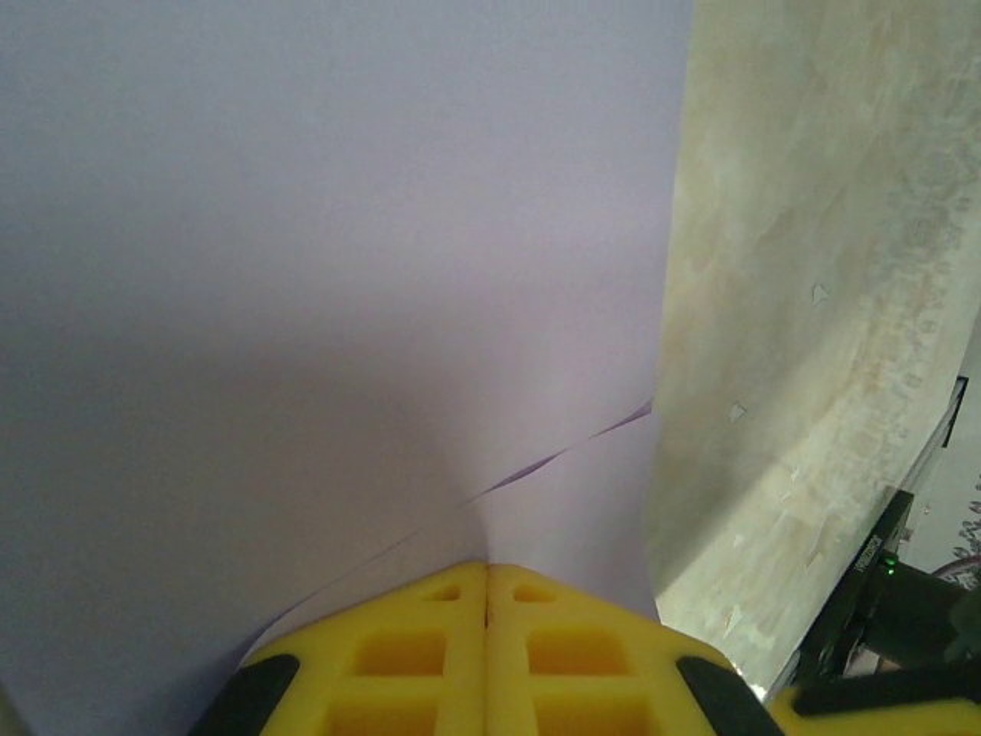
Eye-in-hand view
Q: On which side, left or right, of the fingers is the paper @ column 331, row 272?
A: left
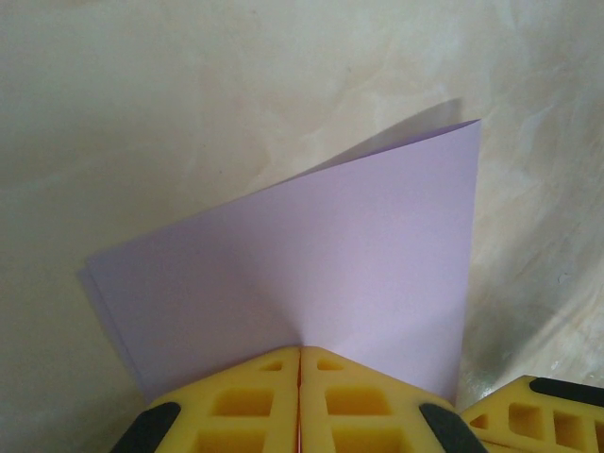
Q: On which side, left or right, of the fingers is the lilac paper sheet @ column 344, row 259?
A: right
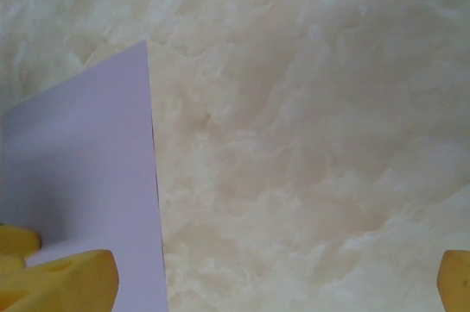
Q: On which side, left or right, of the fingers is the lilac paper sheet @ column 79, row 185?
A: left
